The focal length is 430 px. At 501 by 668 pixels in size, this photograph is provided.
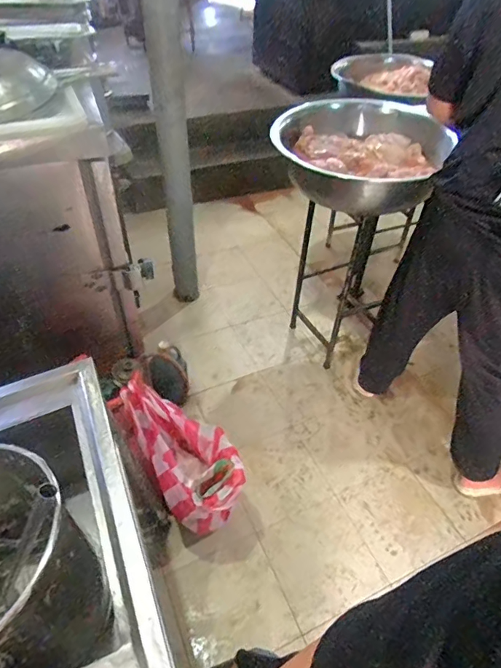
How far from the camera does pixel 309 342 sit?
1.91 m

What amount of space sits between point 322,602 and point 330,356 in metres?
0.90

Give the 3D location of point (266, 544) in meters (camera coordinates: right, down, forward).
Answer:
(0.047, 0.627, 1.289)

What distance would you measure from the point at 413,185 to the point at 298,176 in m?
0.35

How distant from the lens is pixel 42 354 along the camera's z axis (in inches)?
44.61

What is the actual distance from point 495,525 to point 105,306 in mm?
1357

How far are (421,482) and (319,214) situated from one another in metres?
1.53

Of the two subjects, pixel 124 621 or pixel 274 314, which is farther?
pixel 274 314

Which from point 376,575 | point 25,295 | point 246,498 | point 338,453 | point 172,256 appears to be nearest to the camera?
point 25,295

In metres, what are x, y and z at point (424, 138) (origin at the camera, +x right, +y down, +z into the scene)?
(0.615, -0.689, 1.528)

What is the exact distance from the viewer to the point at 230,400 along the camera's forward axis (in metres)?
1.67

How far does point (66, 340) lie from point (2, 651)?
75.7cm

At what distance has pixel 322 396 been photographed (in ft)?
5.57

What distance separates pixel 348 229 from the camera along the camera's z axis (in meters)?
2.41

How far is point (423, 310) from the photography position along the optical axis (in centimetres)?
141.2

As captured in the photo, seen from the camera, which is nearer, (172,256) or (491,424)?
(491,424)

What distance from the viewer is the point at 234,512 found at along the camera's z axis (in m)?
1.34

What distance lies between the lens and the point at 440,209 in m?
1.09

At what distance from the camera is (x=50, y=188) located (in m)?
0.88

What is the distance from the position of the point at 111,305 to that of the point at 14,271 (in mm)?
230

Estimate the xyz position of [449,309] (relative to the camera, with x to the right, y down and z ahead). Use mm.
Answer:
(589, -72, 1283)

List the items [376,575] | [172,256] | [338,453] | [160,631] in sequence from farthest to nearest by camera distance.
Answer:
[172,256], [338,453], [376,575], [160,631]

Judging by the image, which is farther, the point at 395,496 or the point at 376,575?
the point at 395,496
